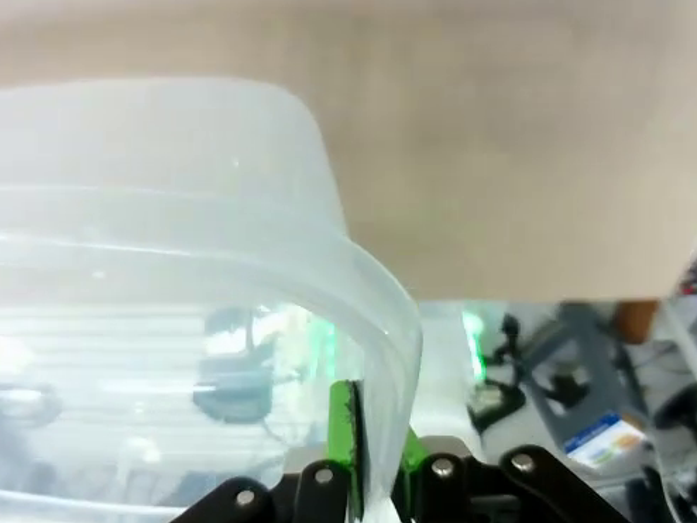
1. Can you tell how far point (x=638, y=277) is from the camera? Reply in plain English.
13.5in, roughly.
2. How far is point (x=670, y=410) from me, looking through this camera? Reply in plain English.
Somewhere near 80.9in.
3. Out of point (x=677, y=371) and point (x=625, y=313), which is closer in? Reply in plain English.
Pretty sure it's point (x=625, y=313).
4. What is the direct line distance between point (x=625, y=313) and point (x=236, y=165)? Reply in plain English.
Around 64.2in, point to point.
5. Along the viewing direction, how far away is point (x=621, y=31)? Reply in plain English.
Point (x=621, y=31) sits about 9.1in away.
